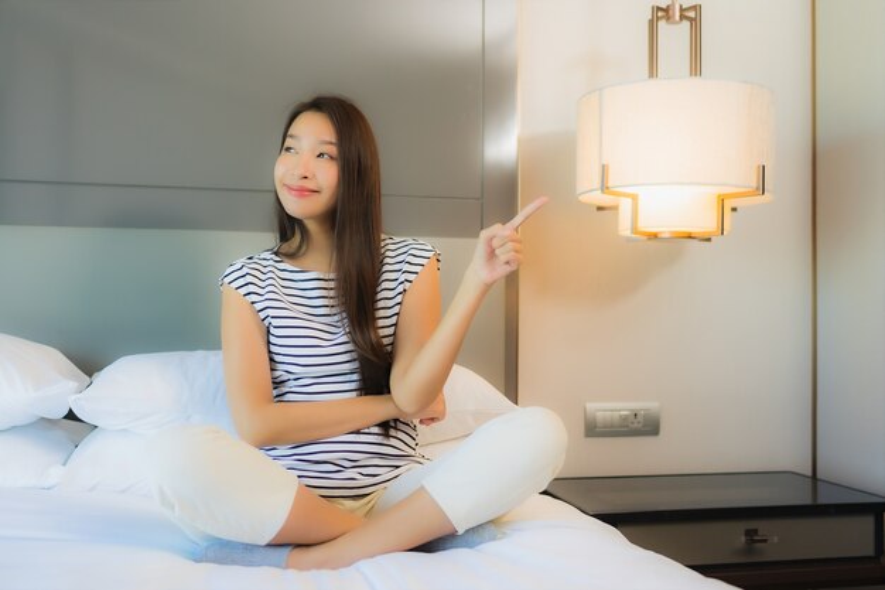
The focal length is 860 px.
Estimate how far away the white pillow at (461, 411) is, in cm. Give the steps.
Endpoints: (466, 368), (420, 447)
Physical size ≈ 19.9 cm
Size in pixels = √((466 − 420)² + (447 − 368)²) = 91 px
Depth = focal length × physical size / size in pixels = 860 × 19.9 / 91 = 188.1 cm
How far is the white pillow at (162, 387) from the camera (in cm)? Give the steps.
Endpoints: (70, 400), (226, 399)
Physical size ≈ 30.3 cm
Size in pixels = √((226 − 70)² + (400 − 399)²) = 156 px
Depth = focal length × physical size / size in pixels = 860 × 30.3 / 156 = 167.0 cm
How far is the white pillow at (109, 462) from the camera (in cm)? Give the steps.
Endpoints: (58, 485), (148, 485)
Physical size ≈ 16.8 cm
Size in pixels = 148 − 58 = 90 px
Depth = focal length × physical size / size in pixels = 860 × 16.8 / 90 = 160.5 cm
